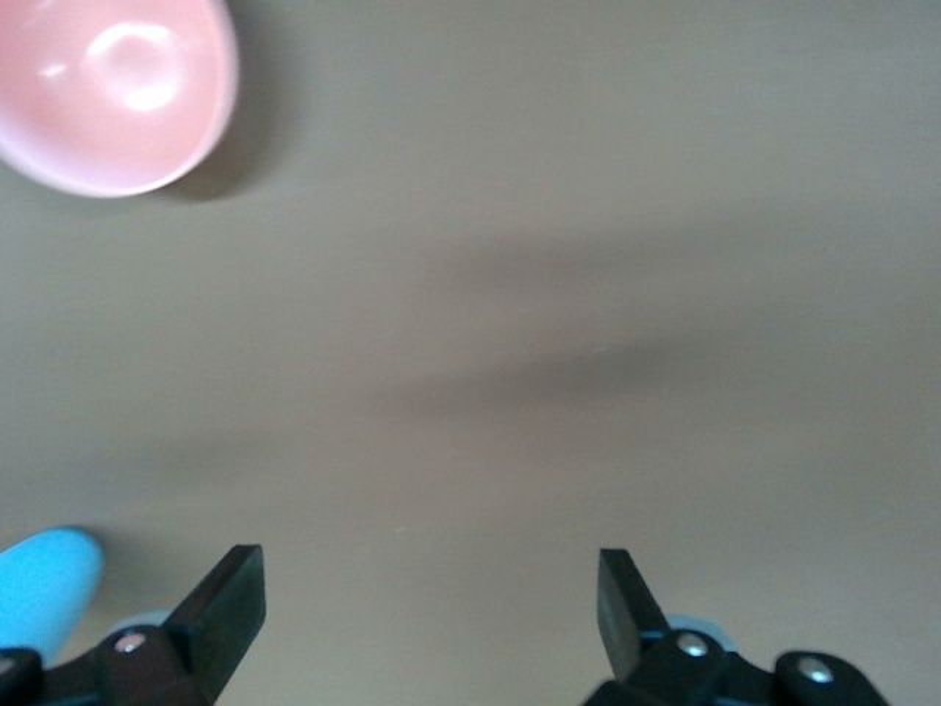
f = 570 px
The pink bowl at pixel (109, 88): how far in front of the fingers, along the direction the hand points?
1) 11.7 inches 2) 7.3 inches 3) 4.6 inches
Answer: 2
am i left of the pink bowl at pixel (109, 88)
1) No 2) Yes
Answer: 1
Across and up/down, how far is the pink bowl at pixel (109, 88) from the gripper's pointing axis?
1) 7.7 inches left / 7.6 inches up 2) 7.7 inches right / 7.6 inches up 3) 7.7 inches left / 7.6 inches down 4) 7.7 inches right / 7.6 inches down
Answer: 1
